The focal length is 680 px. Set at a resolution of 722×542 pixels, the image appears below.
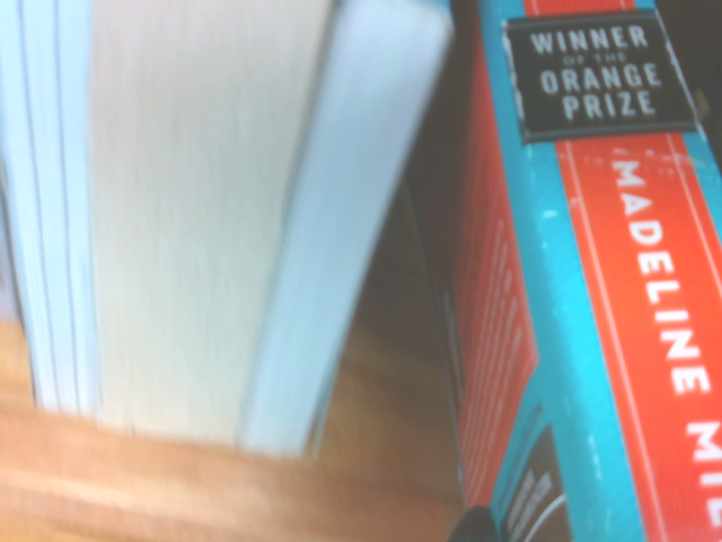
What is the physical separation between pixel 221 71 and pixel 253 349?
0.07 meters

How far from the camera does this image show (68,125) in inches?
4.63

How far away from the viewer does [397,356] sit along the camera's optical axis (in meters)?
0.22

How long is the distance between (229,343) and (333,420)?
0.06 metres

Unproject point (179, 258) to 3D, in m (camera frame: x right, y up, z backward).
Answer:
(-0.036, 0.001, -0.137)

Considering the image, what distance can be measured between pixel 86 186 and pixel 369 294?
123 mm

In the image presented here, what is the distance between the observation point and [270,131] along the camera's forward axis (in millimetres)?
117

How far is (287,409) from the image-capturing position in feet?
0.57

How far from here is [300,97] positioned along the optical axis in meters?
0.11

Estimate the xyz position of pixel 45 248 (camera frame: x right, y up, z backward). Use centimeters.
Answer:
(-6.4, 0.3, -13.9)

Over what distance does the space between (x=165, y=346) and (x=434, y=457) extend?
3.48 inches

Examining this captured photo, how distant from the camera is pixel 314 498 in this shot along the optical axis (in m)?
0.18

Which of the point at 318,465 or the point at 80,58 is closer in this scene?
the point at 80,58

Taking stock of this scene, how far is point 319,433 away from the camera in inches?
7.53

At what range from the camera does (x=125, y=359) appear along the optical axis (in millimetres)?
159

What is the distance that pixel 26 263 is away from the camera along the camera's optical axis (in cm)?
14.2

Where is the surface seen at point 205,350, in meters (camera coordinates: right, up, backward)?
(-0.036, -0.020, -0.156)

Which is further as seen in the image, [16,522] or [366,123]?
[16,522]

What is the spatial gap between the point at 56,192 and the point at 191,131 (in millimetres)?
31

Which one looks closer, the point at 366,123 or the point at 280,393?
the point at 366,123
